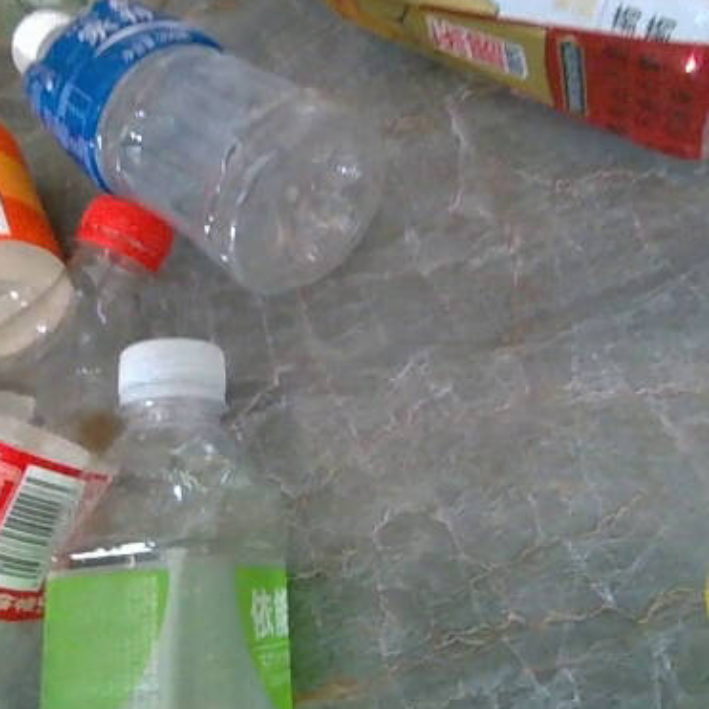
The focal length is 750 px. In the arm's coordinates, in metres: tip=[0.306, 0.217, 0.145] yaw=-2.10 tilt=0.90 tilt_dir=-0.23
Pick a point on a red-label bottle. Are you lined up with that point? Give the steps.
Red-label bottle: pixel (2, 480)
Where the gripper would land if lowered vertically: (503, 574)
Gap right in the picture ~ -0.126 m
Gap up in the picture ~ 0.025 m
Picture right, in the arm's axes = (cos(yaw), sin(yaw)) = (cos(-2.10), sin(-2.10)) = (-0.505, -0.863)
Picture up, in the arm's axes = (-sin(yaw), cos(yaw)) = (0.863, -0.505)
Move = gap right * picture right + gap up * picture up = -0.126 * (-0.505, -0.863) + 0.025 * (0.863, -0.505) = (0.085, 0.096) m
Target = tip + move = (0.306, 0.217) + (0.085, 0.096) = (0.391, 0.313) m
Distance to move = sqrt(0.085**2 + 0.096**2) = 0.128 m
Lined up (within 0.02 m)? 0.128 >= 0.02, so no
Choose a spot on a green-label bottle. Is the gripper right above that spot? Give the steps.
Green-label bottle: pixel (174, 593)
Where the gripper would land if lowered vertically: (503, 574)
Gap right in the picture ~ -0.069 m
Gap up in the picture ~ -0.005 m
Picture right, in the arm's axes = (cos(yaw), sin(yaw)) = (cos(-2.10), sin(-2.10)) = (-0.505, -0.863)
Picture up, in the arm's axes = (-sin(yaw), cos(yaw)) = (0.863, -0.505)
Move = gap right * picture right + gap up * picture up = -0.069 * (-0.505, -0.863) + (-0.005) * (0.863, -0.505) = (0.031, 0.062) m
Target = tip + move = (0.306, 0.217) + (0.031, 0.062) = (0.337, 0.279) m
Distance to move = sqrt(0.031**2 + 0.062**2) = 0.069 m
Lined up (within 0.02 m)? 0.069 >= 0.02, so no
